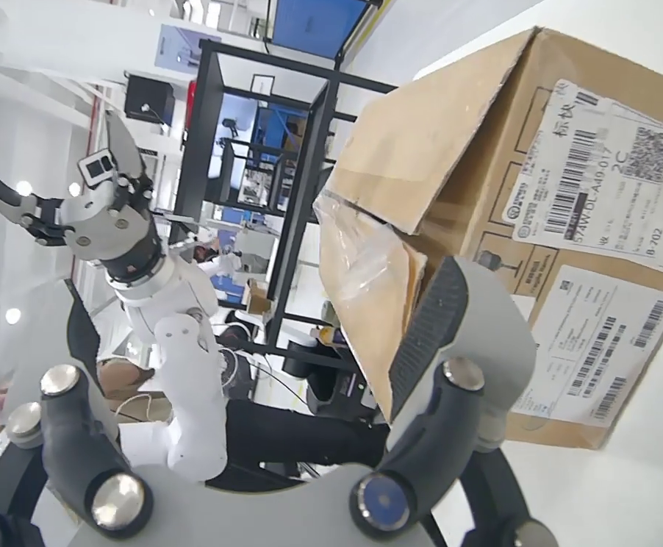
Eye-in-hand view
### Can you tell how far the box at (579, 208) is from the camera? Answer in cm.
21.9cm, roughly.

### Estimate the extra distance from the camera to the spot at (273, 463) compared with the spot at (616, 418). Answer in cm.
Roughly 74.0cm farther from the camera.

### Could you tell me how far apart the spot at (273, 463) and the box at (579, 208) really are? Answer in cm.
Around 102.9cm.

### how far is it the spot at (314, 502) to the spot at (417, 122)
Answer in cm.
Straight line: 27.5cm.

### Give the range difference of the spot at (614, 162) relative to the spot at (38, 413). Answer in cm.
Roughly 14.5cm farther from the camera.

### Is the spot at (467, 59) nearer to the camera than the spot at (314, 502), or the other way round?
The spot at (314, 502) is nearer.

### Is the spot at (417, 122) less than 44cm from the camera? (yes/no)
Yes.

